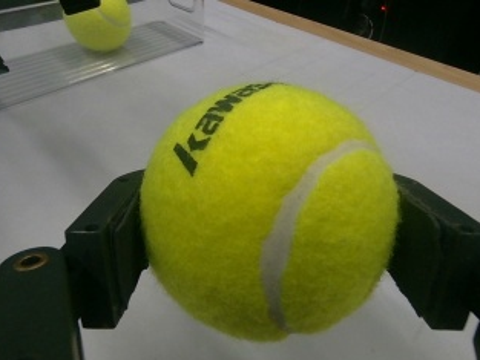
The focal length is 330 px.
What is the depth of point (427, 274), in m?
0.068
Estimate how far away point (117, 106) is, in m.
0.286
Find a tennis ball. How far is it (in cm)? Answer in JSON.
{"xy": [269, 192], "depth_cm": 5.3}
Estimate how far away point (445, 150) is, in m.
0.258
